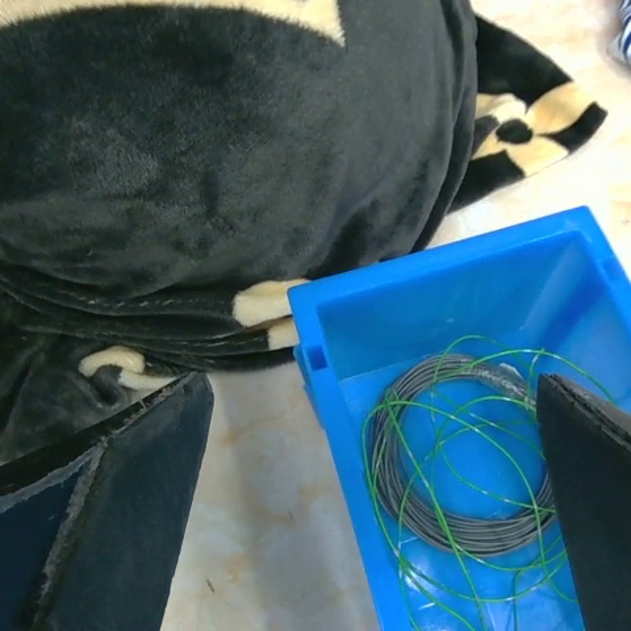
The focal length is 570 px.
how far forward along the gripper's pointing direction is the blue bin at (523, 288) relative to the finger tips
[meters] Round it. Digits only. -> 0.13
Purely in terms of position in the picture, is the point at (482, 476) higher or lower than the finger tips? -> lower
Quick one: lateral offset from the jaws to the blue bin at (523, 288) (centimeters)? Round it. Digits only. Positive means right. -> 8
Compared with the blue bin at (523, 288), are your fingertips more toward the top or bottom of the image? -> bottom
